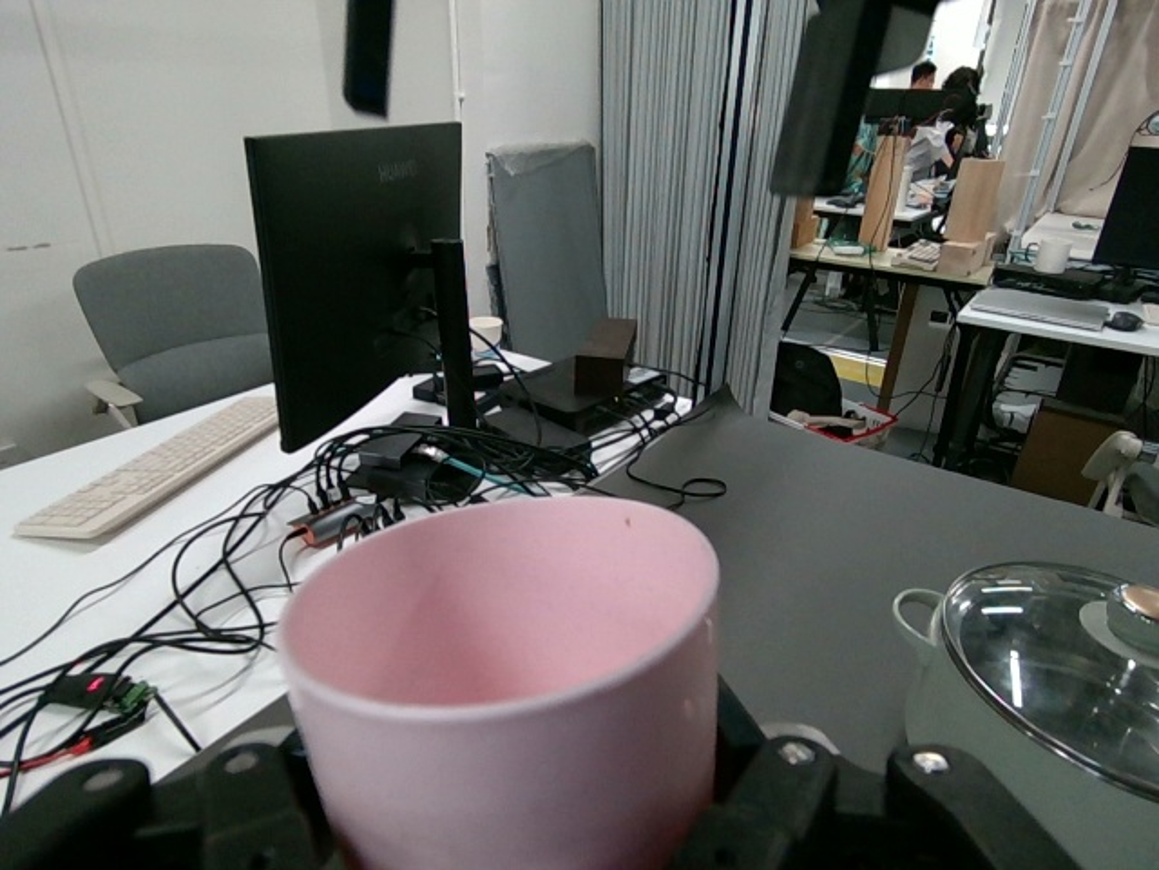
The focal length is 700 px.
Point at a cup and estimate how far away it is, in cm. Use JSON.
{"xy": [507, 669], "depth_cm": 14.5}
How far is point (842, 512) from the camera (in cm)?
94.1
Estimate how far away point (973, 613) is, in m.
0.541
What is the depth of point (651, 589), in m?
0.133
